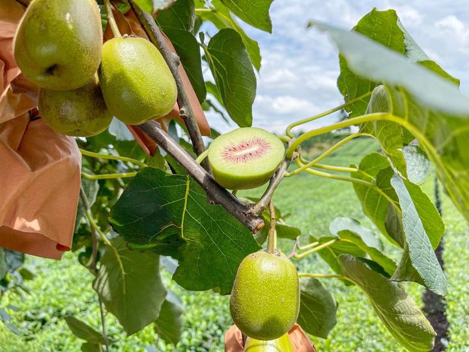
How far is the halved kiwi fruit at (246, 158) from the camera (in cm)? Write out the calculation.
Edges: (206, 153), (285, 153)
True span: about 6.9 cm
Span in pixels = 285 - 206 = 79 px
Focal length: about 490 px
Distance from the camera = focal length * true span / span in pixels = 490 * 6.9 / 79 = 42.8 cm
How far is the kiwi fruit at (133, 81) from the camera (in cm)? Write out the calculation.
Edges: (137, 36), (137, 125)
True span: about 7.4 cm
Span in pixels = 125 - 36 = 89 px
Distance from the camera = focal length * true span / span in pixels = 490 * 7.4 / 89 = 40.7 cm
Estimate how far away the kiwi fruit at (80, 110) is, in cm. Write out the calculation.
Edges: (39, 113), (111, 114)
True span: about 6.1 cm
Span in pixels = sqrt((111 - 39)^2 + (114 - 113)^2) = 72 px
Distance from the camera = focal length * true span / span in pixels = 490 * 6.1 / 72 = 41.5 cm
